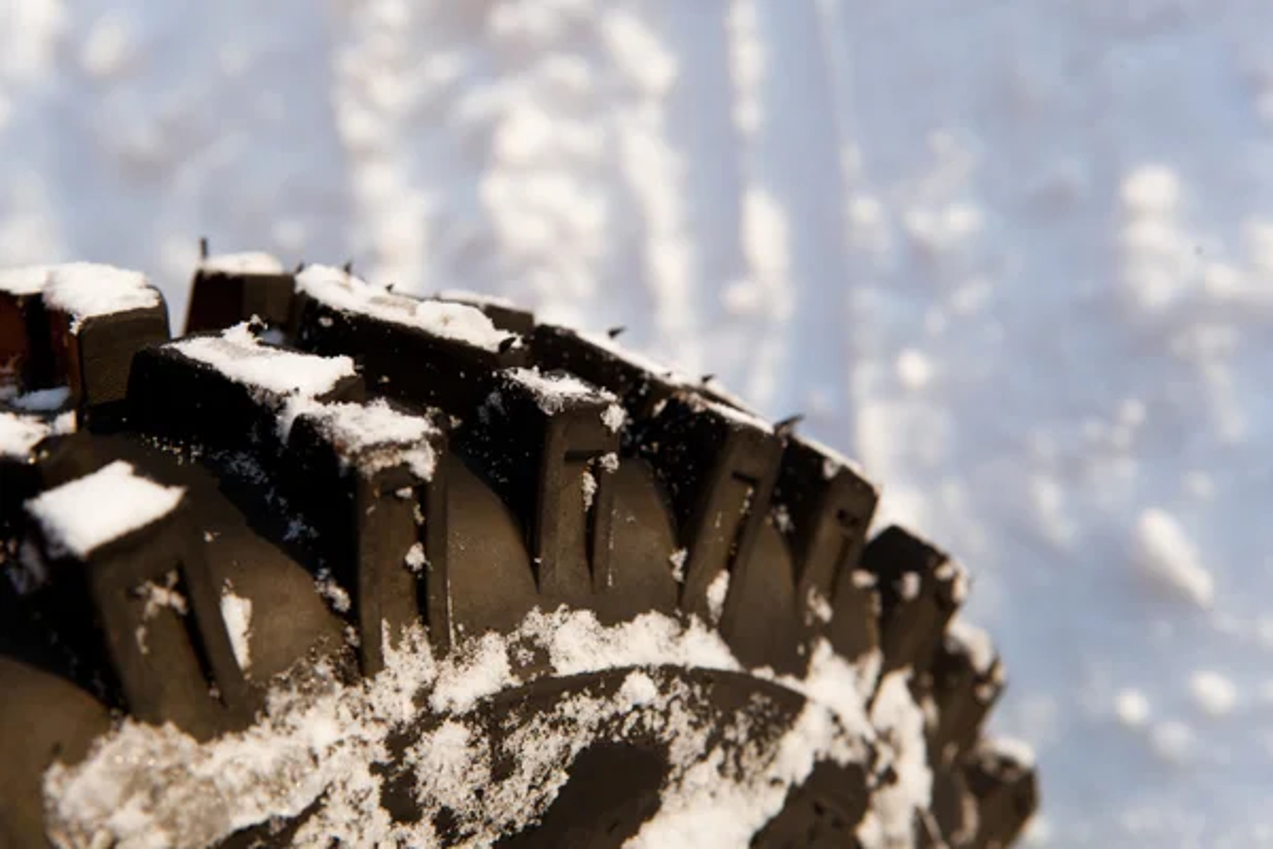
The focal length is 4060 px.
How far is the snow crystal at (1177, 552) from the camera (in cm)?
134.9
